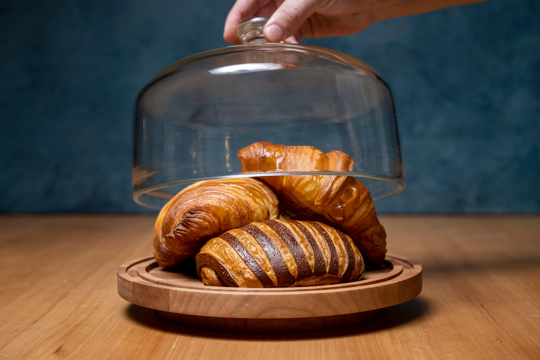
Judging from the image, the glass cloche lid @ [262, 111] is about 24.0 centimetres long.
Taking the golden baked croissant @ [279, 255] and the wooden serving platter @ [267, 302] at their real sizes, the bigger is the wooden serving platter.
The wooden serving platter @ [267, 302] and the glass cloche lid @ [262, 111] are 17.0 centimetres apart.
